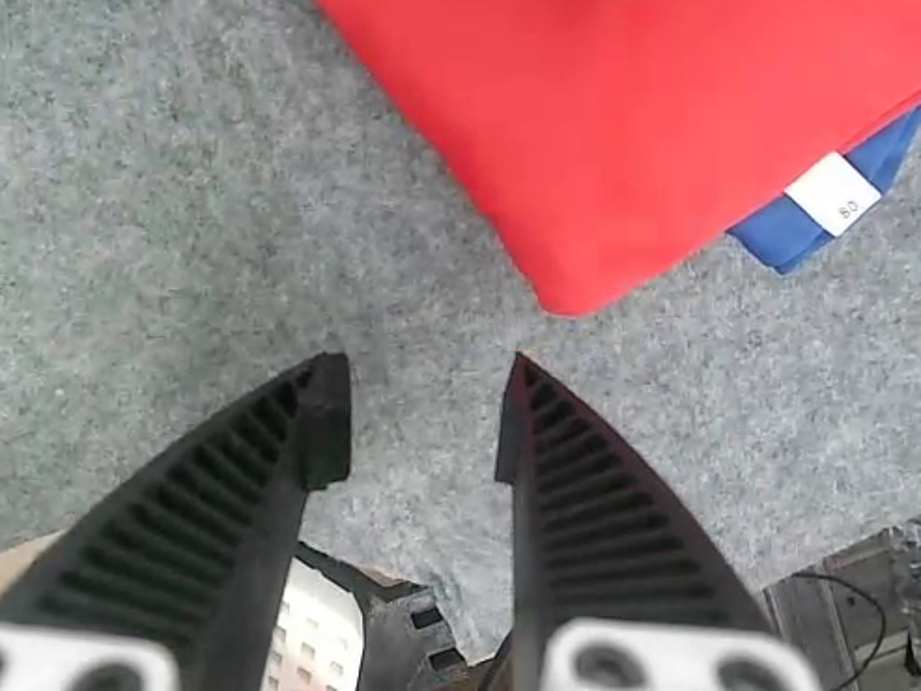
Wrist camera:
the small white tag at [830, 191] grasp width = 16 millimetres
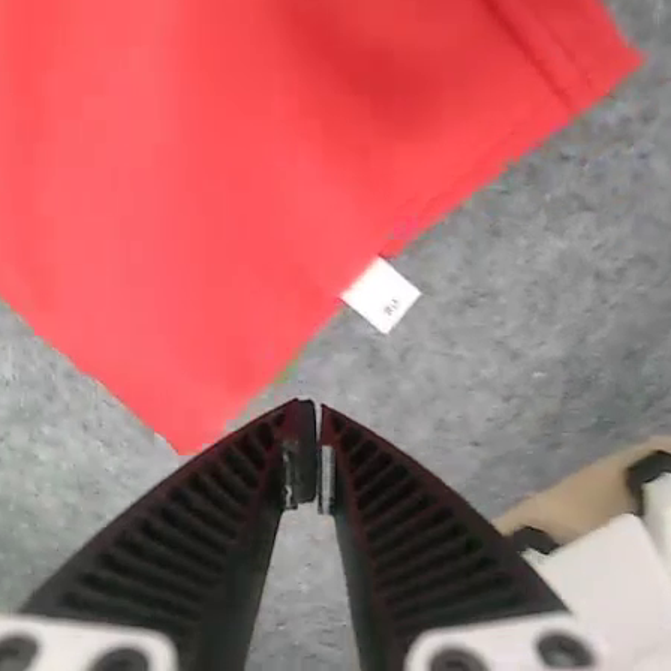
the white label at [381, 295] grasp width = 19 millimetres
